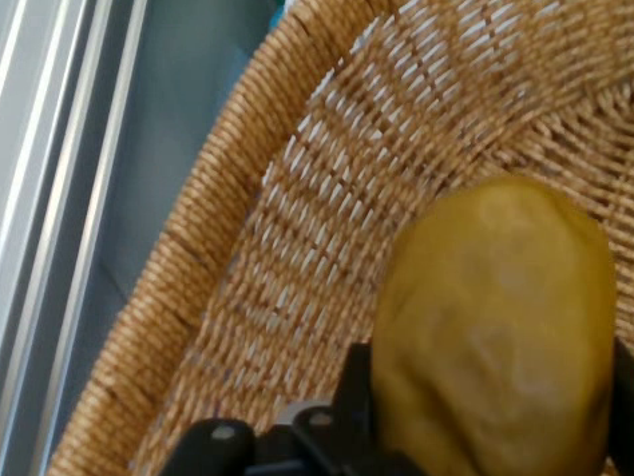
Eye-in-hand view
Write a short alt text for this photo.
A robot gripper holds a smooth yellow-brown object, likely a potato, over a woven wicker basket.
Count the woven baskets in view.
One basket
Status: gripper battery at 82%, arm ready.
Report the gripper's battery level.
82%
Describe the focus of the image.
The image is rather soft and slightly blurry overall.
Need to know how much deeper the spot at pixel 87,162 is than the potato at pixel 495,342.
approx. 27.7 cm
